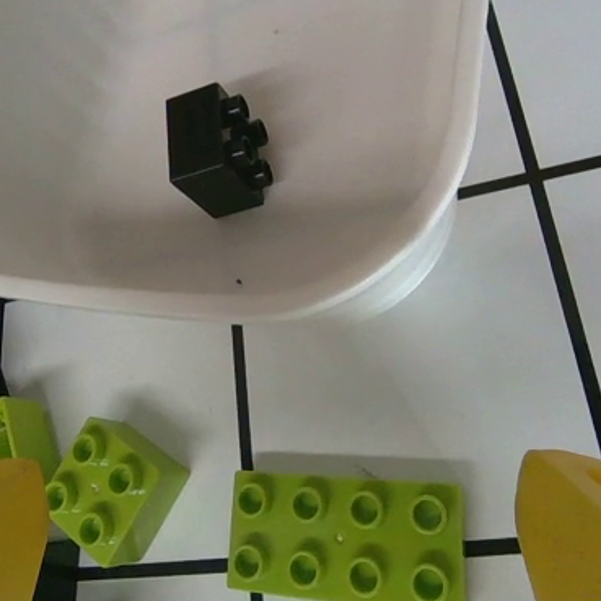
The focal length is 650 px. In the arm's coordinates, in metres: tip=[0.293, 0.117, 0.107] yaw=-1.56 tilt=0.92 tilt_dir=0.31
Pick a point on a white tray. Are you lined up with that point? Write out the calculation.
White tray: at (280, 2)
Spot straight below the gripper: (397, 505)
Offset right in the picture ≈ -0.027 m
Offset up in the picture ≈ 0.180 m
Picture right, in the arm's axes = (cos(yaw), sin(yaw)) = (cos(-1.56), sin(-1.56)) = (0.011, -1.000)
Picture up, in the arm's axes = (-sin(yaw), cos(yaw)) = (1.000, 0.011)
Move = offset right * picture right + offset up * picture up = -0.027 * (0.011, -1.000) + 0.180 * (1.000, 0.011) = (0.180, 0.029) m
New position = tip + move = (0.293, 0.117) + (0.180, 0.029) = (0.473, 0.146) m
Distance to move = sqrt(0.180^2 + 0.029^2) = 0.182 m
Lined up (within 0.02 m)? 0.182 >= 0.02, so no
